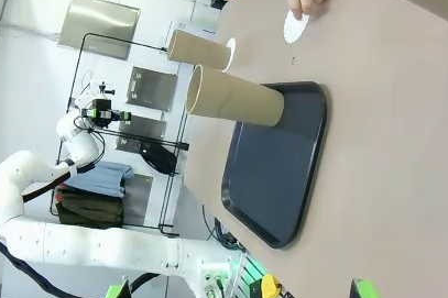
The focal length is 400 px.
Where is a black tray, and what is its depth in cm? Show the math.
Position in the image: (271, 159)
Edge pixels: (254, 233), (290, 82)
Apparent span = √((290 − 254)² + (233 − 82)²) = 155 px
Physical span ≈ 26.5 cm
Depth = focal length × physical span / apparent span = 400 × 26.5 / 155 = 68.4 cm
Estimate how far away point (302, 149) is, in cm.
60.5
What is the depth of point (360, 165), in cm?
47.3
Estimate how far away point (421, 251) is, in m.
0.360
